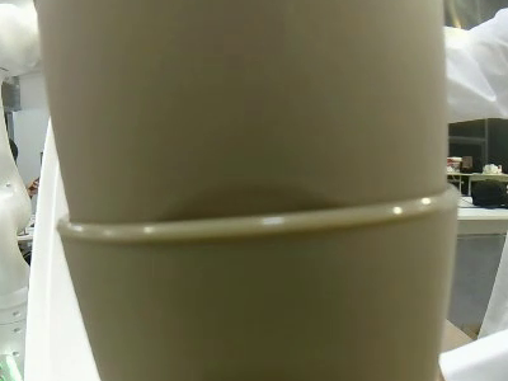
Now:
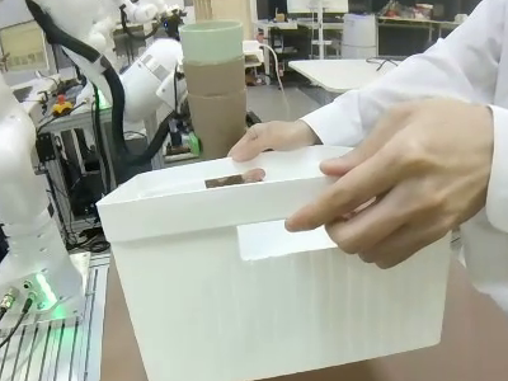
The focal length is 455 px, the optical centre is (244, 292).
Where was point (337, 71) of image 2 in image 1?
hidden
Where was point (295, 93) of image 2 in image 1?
hidden
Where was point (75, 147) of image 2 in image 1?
hidden
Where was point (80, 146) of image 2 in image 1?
hidden
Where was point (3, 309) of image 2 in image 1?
out of view
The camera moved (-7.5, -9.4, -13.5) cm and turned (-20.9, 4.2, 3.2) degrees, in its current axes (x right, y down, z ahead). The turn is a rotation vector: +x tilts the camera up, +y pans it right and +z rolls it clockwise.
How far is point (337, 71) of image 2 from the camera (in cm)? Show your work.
Match in image 1: hidden, so can't triangulate
Depth by eye ≈ 189.3 cm
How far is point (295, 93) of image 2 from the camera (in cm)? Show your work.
Match in image 1: hidden, so can't triangulate
Depth by eye ≈ 490.6 cm
